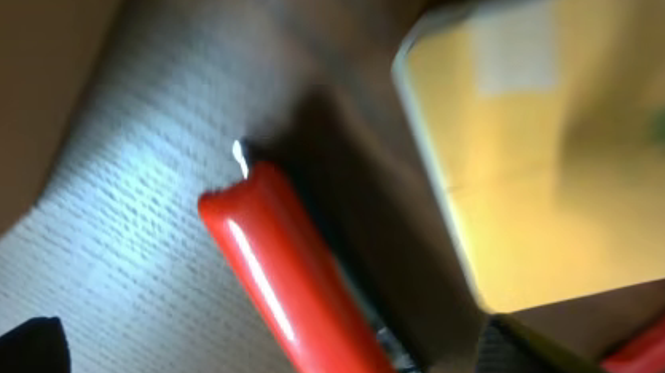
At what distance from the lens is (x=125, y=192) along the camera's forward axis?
15.9 cm

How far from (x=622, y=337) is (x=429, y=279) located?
6.3cm

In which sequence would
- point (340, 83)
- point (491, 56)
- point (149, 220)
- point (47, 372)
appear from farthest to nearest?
point (149, 220), point (340, 83), point (491, 56), point (47, 372)

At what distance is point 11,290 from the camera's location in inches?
7.10

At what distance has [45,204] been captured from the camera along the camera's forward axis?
162mm

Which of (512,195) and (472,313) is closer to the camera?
(512,195)

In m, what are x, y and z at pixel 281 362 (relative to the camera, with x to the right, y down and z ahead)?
(-0.019, 0.063, 0.188)

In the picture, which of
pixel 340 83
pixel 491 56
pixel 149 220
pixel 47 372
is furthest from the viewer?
pixel 149 220

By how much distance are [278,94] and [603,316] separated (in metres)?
0.121

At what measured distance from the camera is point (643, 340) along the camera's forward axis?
0.562 feet

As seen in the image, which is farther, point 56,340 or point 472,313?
point 472,313

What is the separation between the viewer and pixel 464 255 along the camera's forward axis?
5.65 inches

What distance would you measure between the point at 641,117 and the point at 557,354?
0.070 m

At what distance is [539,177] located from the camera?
0.429ft

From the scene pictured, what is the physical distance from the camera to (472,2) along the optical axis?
12.6 cm

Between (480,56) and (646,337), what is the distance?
11.1 cm

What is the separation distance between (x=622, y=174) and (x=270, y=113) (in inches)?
3.48

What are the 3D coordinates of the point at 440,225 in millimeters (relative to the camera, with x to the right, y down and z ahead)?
(31, 11, 159)

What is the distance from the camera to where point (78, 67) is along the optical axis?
0.131 meters

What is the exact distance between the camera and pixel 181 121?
0.147 m

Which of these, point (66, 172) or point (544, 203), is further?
point (66, 172)

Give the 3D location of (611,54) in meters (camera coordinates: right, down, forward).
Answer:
(0.059, -0.028, 0.117)

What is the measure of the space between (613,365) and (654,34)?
10.7cm
